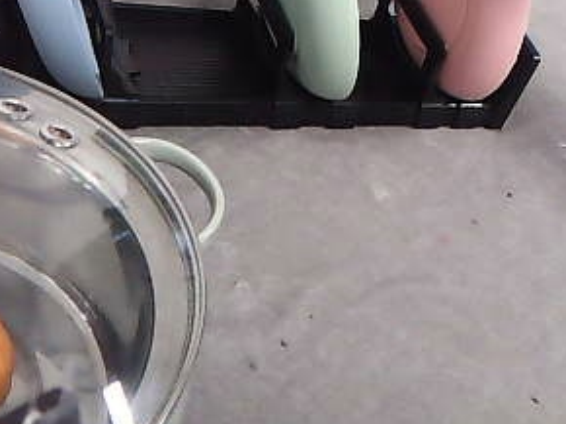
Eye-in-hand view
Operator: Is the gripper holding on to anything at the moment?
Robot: I can't see the gripper's fingers clearly in this view, and nothing is visibly being held.
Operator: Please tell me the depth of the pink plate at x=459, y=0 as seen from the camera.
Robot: 63 centimeters
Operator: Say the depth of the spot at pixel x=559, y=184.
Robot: 72 centimeters
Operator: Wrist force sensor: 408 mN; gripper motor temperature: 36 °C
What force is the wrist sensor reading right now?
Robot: The wrist force sensor reads 408 mN.
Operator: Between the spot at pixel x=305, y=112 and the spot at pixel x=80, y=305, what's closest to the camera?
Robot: the spot at pixel x=80, y=305
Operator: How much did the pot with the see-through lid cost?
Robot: I can't tell what it cost from a photo.
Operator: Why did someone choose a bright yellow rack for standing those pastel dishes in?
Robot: The rack isn't yellow; it's black.
